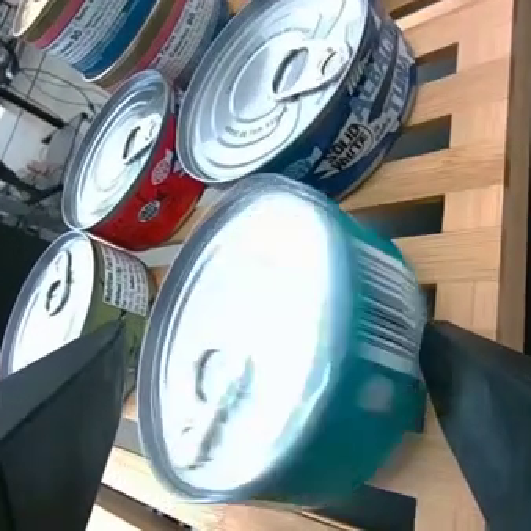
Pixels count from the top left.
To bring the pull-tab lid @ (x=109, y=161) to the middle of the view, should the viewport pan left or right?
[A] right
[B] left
B
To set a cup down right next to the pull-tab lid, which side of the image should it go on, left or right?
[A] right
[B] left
B
